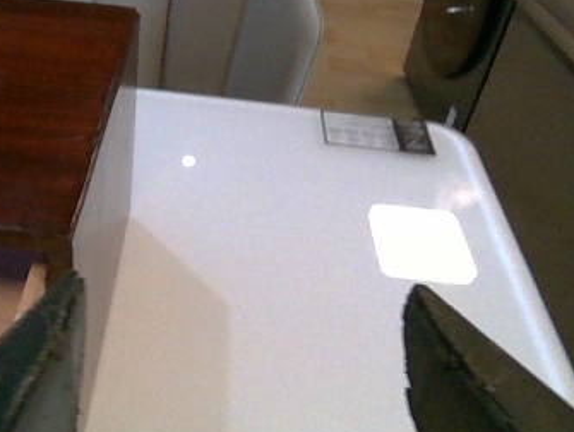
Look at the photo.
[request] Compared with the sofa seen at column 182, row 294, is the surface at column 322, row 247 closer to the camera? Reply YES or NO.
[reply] Not in the image
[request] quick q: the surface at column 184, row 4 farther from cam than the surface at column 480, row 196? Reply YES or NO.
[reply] YES
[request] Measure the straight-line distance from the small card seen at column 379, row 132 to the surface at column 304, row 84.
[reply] 10.3 in
